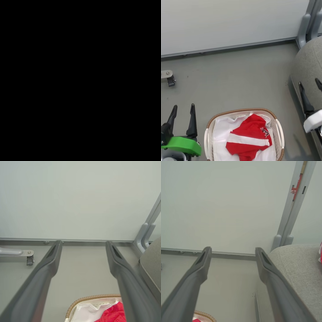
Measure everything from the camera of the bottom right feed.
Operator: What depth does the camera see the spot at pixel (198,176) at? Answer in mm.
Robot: 530
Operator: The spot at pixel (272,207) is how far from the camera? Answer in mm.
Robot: 605
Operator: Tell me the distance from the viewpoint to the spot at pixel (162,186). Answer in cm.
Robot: 54.4
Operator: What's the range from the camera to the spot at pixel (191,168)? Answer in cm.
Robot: 51.0
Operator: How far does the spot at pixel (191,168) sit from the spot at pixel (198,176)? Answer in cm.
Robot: 4.8
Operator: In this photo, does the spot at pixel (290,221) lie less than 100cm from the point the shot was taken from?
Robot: yes
